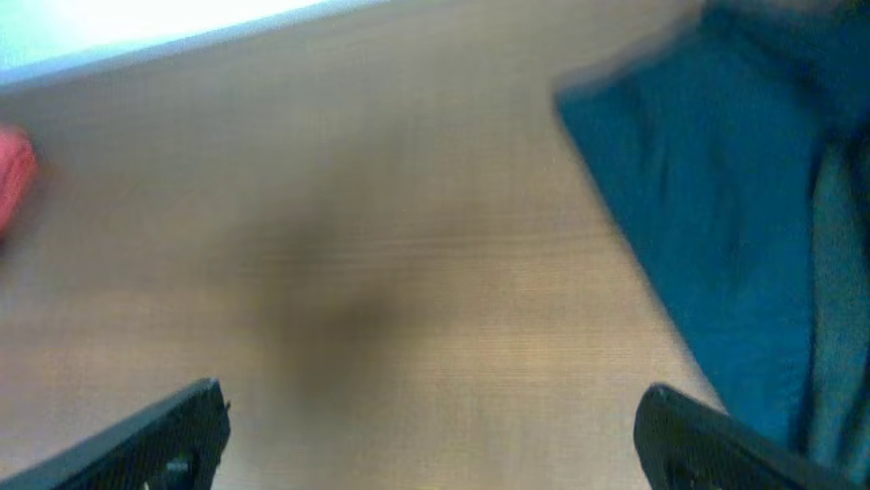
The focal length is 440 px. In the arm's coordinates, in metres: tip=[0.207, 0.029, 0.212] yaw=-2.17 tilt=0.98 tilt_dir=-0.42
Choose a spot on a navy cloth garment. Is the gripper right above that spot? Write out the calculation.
Navy cloth garment: at (708, 134)
Where the gripper would land: (520, 468)
Offset right in the image ≈ 0.172 m
Offset up in the image ≈ 0.237 m
Image right, in the arm's axes = (cos(yaw), sin(yaw)) = (cos(-2.17), sin(-2.17)) = (-0.564, -0.826)
Image up, in the arm's axes = (-sin(yaw), cos(yaw)) = (0.826, -0.564)
Move = offset right · image right + offset up · image up = 0.172 · (-0.564, -0.826) + 0.237 · (0.826, -0.564) = (0.099, -0.276) m
New position = tip + move = (0.207, 0.029) + (0.099, -0.276) = (0.306, -0.247) m
Distance to move = √(0.099² + (-0.276)²) = 0.293 m
Lined up (within 0.02 m)? 0.293 ≥ 0.02, so no
